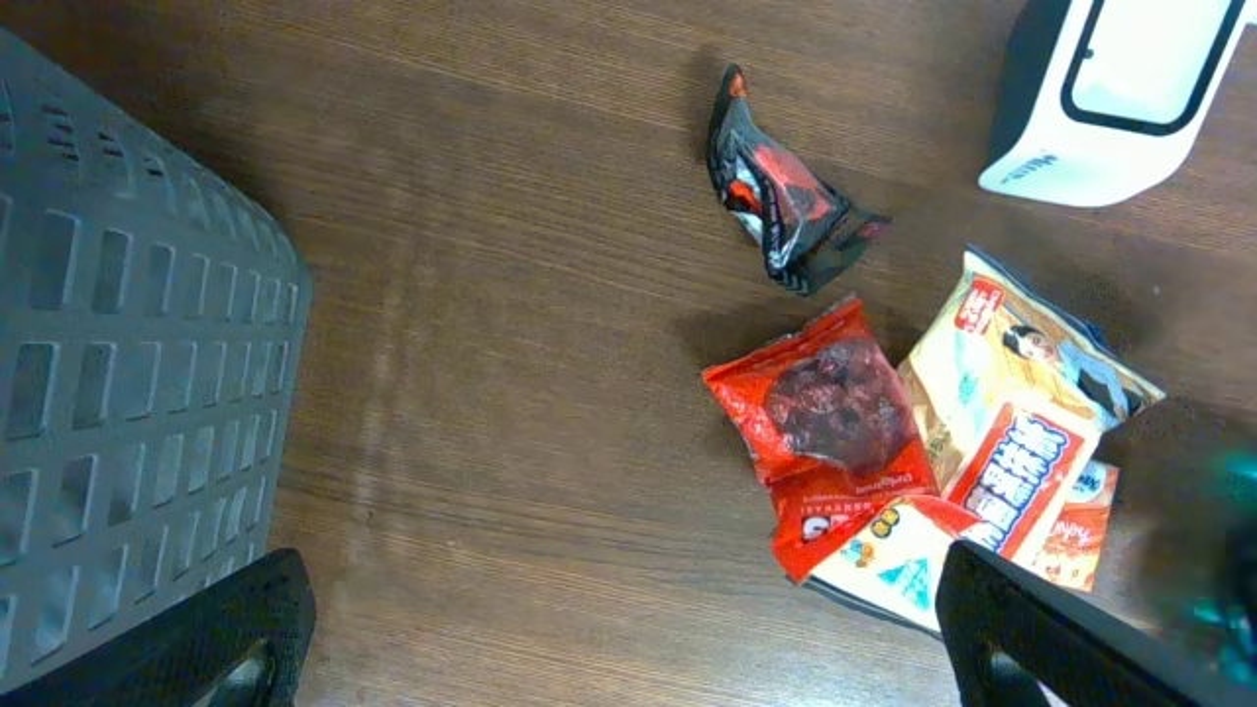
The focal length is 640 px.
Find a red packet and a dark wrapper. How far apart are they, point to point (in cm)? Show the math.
Red packet: pixel (825, 425), depth ≈ 36.0 cm
Dark wrapper: pixel (774, 177), depth ≈ 36.4 cm
Offset in the image plane ≈ 14.4 cm
Depth offset = 36.4 − 36.0 = 0.4 cm
Total distance = √(offset in the image plane² + depth offset²) = √(14.4² + 0.4²) = 14.4 cm
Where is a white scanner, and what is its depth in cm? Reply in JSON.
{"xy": [1128, 89], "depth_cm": 33.3}
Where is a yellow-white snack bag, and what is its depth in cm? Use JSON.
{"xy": [1002, 462], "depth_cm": 34.6}
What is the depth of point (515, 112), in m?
0.394
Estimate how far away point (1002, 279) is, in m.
0.342
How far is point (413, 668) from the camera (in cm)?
39.0
